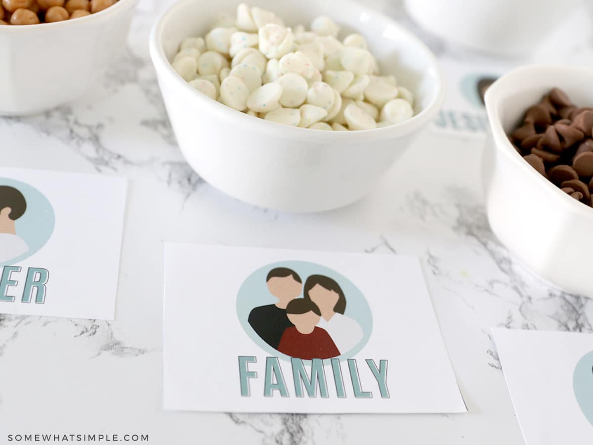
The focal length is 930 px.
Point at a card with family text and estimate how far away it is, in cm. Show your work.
Location: (300, 334)
Endpoints: (165, 317), (445, 350)
Apparent size = √((445 - 165)² + (350 - 317)²) = 282 px
True size ≈ 9.0 cm
Depth = focal length · true size / apparent size = 930 · 9.0 / 282 = 29.7 cm
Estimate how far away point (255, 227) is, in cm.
32.8
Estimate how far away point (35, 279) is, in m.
0.29
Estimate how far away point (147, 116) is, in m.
0.36
